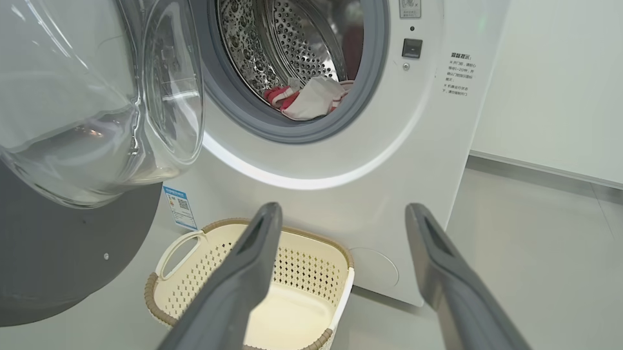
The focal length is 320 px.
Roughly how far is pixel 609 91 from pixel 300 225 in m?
0.854

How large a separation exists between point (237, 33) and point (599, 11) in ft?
2.734

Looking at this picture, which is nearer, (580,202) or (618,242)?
(618,242)

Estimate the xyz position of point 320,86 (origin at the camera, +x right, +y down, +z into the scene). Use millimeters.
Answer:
(15, -147, 545)

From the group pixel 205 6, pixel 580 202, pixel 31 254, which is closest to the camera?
pixel 31 254

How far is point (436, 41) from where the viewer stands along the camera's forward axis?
1.176 feet

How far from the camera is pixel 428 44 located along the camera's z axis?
0.370m

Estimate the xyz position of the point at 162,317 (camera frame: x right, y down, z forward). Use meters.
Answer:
(-0.194, 0.185, 0.404)

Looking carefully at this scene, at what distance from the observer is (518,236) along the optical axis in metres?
0.771

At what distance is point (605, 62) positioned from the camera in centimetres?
73.6

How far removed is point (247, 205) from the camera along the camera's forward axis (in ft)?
1.979

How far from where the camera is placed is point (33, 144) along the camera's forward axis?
0.743 feet

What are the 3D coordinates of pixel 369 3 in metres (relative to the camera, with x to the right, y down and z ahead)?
(0.067, -0.195, 0.374)

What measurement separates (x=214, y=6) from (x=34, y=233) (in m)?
0.438

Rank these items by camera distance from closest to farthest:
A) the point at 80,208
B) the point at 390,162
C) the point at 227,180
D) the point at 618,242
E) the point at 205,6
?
the point at 80,208 < the point at 390,162 < the point at 205,6 < the point at 227,180 < the point at 618,242

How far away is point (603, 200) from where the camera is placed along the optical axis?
0.910 m

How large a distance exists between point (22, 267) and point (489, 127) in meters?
1.048

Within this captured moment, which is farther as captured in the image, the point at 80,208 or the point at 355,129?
the point at 355,129

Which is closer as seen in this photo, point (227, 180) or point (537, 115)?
point (227, 180)

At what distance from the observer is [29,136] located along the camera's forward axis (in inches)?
8.77

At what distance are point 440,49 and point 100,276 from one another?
0.419 m

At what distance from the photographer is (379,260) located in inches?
21.24

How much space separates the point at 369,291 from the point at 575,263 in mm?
515
